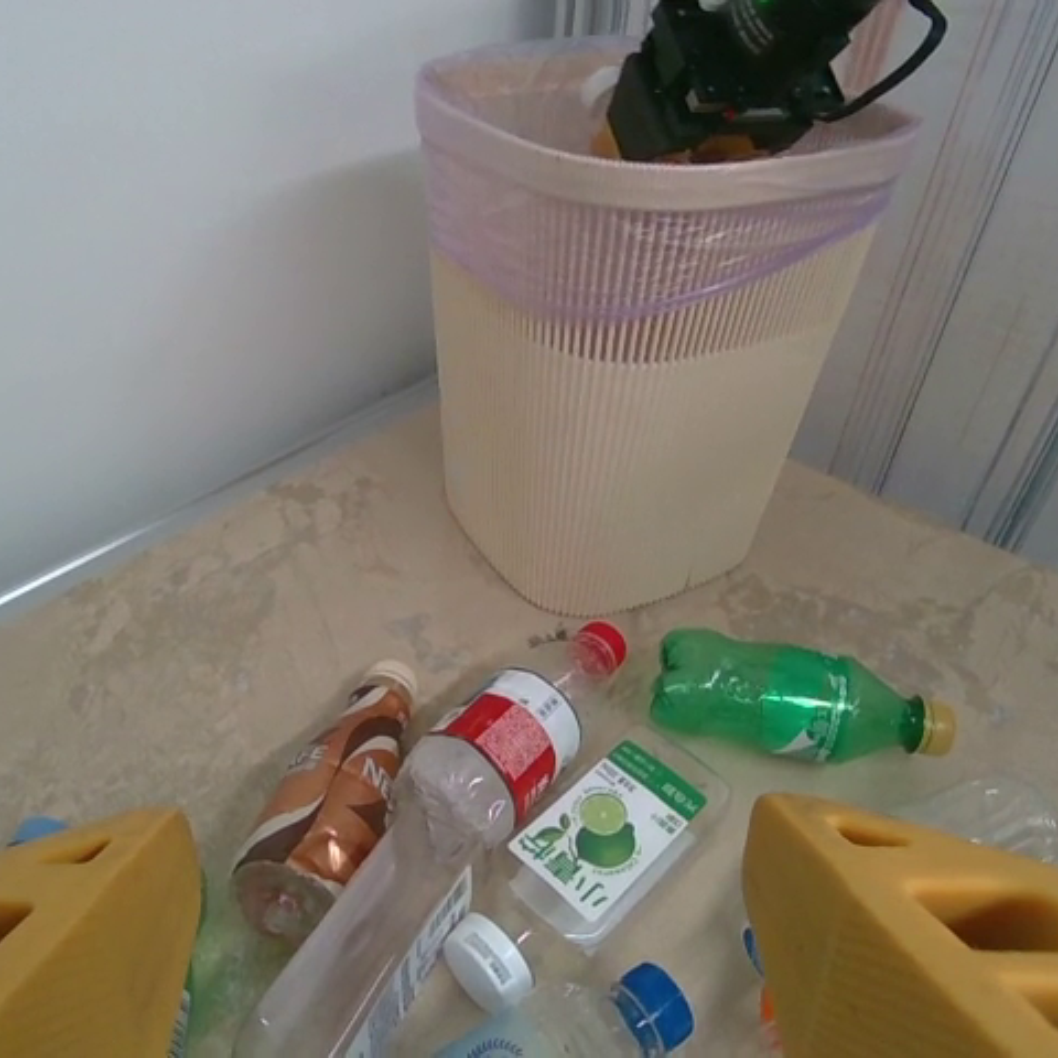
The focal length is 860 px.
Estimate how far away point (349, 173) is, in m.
0.736
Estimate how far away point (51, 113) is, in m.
0.545
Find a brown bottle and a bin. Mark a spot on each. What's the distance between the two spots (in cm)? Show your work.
Brown bottle: pixel (322, 805), depth: about 39.3 cm
Bin: pixel (642, 419), depth: about 46.7 cm
Difference across the image: about 24.6 cm
Depth difference = 46.7 - 39.3 = 7.4 cm
Total distance = sqrt(difference across the image^2 + depth difference^2) = sqrt(24.6^2 + 7.4^2) = 25.7 cm
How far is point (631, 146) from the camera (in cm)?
47.2
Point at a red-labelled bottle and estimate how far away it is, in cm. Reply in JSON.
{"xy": [510, 750], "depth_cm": 41.4}
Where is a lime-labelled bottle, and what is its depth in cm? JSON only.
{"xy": [616, 827], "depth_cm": 41.1}
